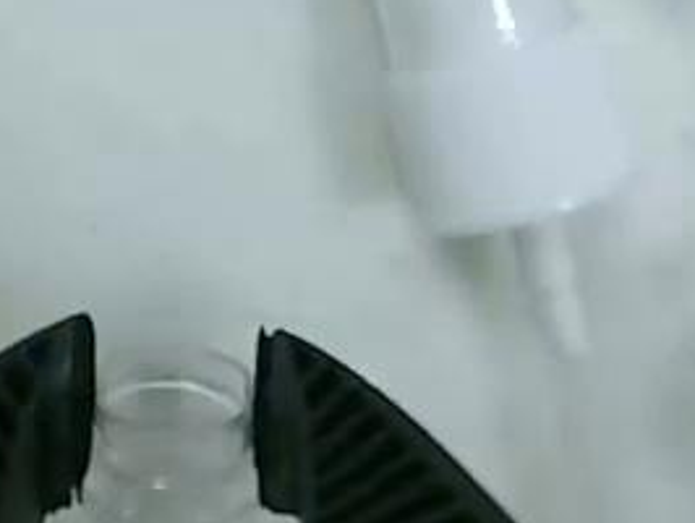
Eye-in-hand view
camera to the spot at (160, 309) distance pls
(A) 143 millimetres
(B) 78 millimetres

A

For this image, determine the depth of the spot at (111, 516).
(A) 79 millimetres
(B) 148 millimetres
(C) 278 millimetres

B

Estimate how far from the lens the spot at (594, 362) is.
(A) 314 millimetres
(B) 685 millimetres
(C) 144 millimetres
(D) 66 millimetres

C

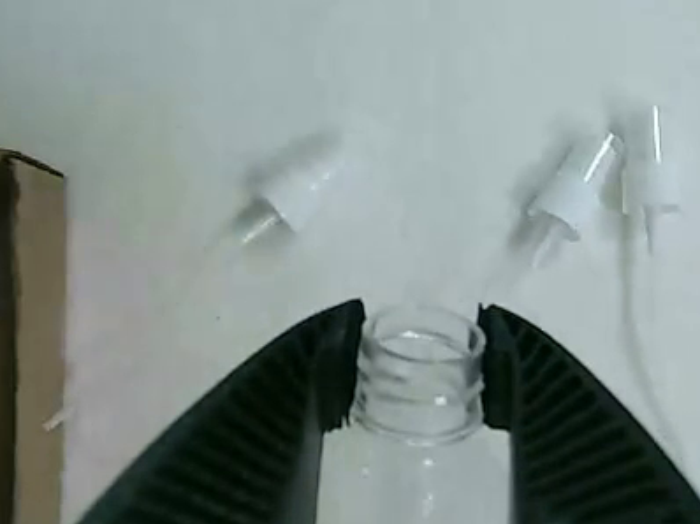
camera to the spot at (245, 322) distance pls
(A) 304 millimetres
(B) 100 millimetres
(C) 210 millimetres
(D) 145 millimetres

A

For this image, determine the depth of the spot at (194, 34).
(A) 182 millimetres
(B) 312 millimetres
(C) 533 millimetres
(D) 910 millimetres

B

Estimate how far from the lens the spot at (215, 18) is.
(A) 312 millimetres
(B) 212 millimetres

A

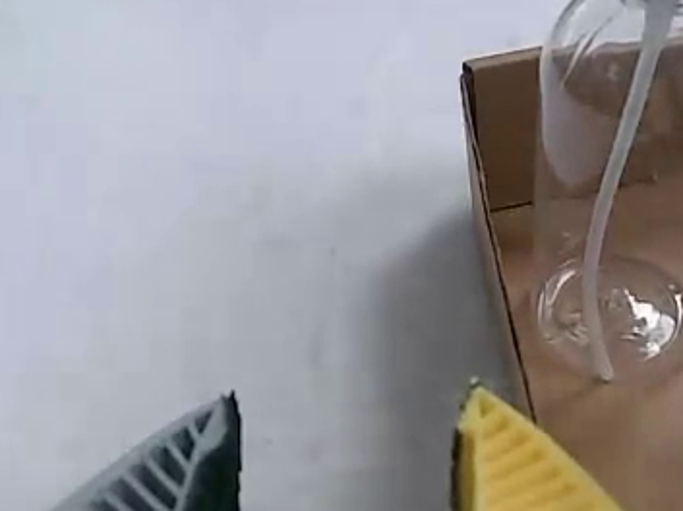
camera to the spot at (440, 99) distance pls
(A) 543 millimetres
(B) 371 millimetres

B

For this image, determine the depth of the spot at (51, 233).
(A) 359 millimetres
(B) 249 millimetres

A

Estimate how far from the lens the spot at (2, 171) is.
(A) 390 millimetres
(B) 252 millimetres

A

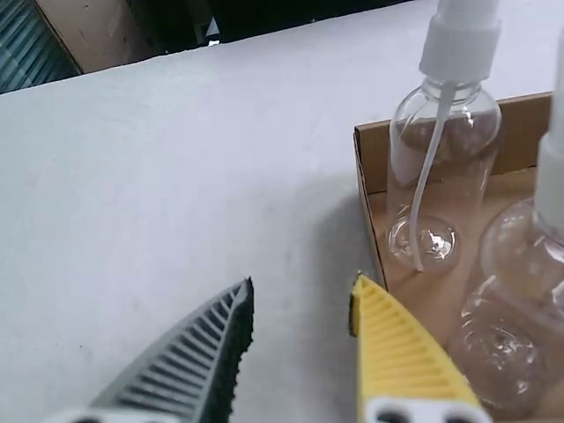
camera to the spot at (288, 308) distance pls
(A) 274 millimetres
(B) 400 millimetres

A

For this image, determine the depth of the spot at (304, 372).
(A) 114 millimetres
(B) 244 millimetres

B

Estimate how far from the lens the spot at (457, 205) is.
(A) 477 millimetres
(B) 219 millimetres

B

